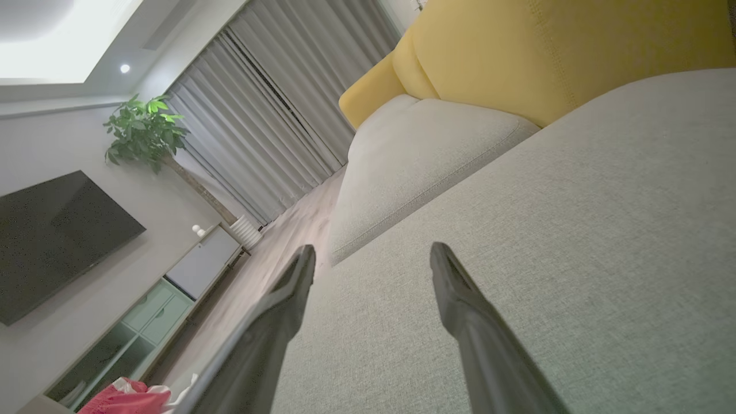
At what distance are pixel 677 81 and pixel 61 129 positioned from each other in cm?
391.5

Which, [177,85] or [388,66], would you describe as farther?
[177,85]

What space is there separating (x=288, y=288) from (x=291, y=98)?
3885mm

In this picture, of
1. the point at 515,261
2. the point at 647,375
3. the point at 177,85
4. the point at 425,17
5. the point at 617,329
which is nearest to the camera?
the point at 647,375

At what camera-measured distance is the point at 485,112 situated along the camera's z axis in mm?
712

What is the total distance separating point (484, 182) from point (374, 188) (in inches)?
15.13

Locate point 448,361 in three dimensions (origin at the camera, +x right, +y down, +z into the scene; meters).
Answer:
(0.060, 0.099, 0.212)

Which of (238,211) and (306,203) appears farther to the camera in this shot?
(238,211)

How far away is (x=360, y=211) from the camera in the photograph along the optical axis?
27.87 inches

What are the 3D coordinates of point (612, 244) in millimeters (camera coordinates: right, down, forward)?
(177, 10, 201)

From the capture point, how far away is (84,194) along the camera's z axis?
2277mm

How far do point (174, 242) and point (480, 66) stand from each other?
3.16 meters

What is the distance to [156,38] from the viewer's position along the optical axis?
293.6 cm

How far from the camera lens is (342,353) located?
29.0 centimetres

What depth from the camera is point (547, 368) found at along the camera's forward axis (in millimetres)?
170

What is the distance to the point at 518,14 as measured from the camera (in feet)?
1.54

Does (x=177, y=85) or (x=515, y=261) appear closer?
(x=515, y=261)

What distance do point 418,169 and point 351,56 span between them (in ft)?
10.64

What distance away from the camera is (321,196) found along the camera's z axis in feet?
10.32

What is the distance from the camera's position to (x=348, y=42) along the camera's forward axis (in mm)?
3219

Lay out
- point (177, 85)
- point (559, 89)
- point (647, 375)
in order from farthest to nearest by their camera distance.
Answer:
1. point (177, 85)
2. point (559, 89)
3. point (647, 375)

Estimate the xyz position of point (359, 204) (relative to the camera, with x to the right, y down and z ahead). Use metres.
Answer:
(-0.023, -0.067, 0.744)

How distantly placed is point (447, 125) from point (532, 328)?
70.2cm
